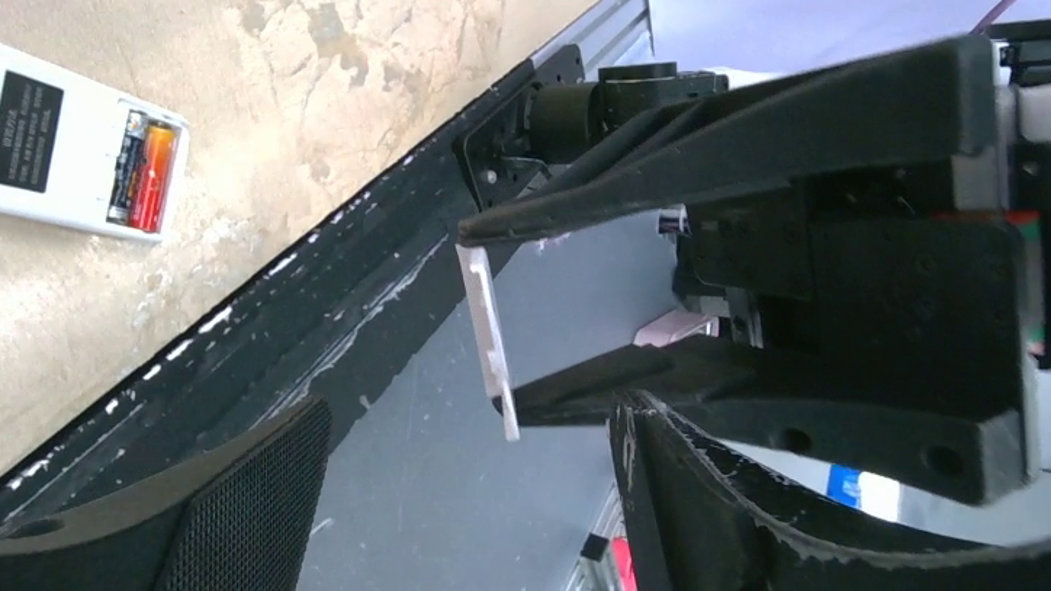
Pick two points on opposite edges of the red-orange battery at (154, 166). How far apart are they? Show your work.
Physical size ≈ 4.2 cm
Edge pixels: (142, 229), (163, 128)
Apparent size = √((163 - 142)² + (229 - 128)²) = 103 px
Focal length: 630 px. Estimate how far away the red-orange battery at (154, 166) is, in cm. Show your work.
Depth = focal length · physical size / apparent size = 630 · 4.2 / 103 = 25.7 cm
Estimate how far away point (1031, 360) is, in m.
0.127
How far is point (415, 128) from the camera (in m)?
0.401
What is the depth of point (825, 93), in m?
0.125
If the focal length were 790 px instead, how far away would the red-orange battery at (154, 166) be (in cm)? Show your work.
Depth = focal length · physical size / apparent size = 790 · 4.2 / 103 = 32.2 cm
